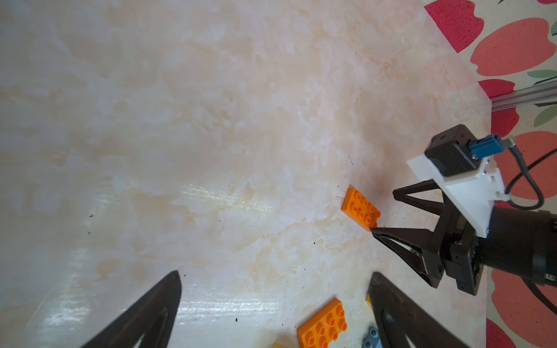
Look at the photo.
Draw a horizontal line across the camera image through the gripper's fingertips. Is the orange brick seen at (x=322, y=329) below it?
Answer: Yes.
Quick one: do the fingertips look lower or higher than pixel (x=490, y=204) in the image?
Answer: Lower.
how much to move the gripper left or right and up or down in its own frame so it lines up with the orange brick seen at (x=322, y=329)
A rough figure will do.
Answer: 5 centimetres right; 16 centimetres down.
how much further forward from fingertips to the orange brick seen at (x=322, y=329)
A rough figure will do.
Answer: Around 6 centimetres.
